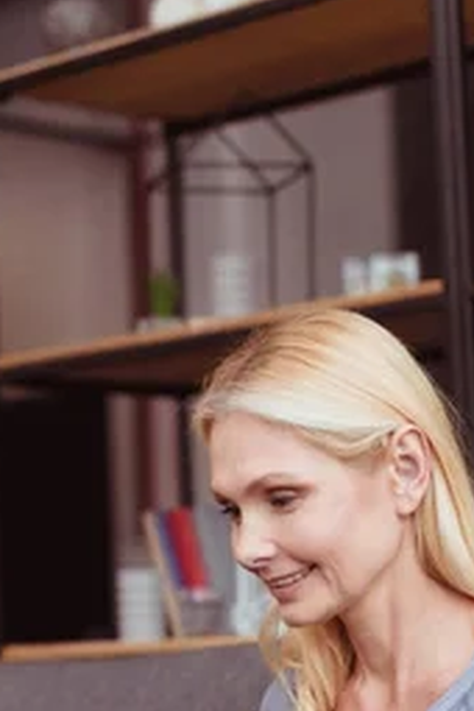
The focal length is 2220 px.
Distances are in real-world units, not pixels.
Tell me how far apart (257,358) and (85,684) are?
0.98 metres

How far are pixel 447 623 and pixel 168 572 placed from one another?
1455 mm

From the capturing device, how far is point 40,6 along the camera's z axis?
6.04 metres

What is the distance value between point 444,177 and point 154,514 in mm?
736

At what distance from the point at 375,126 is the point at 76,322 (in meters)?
2.20

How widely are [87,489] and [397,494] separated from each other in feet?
14.6

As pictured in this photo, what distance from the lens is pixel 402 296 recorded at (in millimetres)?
2813

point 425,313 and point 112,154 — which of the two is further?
point 112,154

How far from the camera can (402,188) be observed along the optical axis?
4.12m

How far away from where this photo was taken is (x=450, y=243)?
8.93 feet

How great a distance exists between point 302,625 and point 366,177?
2479 mm

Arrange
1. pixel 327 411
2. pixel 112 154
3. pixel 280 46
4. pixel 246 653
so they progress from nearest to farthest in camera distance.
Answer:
pixel 327 411 → pixel 246 653 → pixel 280 46 → pixel 112 154

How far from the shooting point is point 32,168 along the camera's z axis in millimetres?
6235

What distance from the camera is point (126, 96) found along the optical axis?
139 inches

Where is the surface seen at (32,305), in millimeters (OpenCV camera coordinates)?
(-577, -141, 6265)

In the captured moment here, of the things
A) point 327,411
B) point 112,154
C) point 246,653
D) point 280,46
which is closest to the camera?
point 327,411

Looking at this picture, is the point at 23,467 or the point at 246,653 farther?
the point at 23,467

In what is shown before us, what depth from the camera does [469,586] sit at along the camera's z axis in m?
1.70

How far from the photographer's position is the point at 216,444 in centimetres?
172

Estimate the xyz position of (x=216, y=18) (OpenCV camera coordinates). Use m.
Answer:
(-0.03, -0.46, 3.10)

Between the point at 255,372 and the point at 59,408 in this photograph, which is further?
the point at 59,408

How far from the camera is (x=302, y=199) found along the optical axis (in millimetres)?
4486

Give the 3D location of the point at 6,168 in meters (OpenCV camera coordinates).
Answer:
(-0.65, -0.52, 6.27)
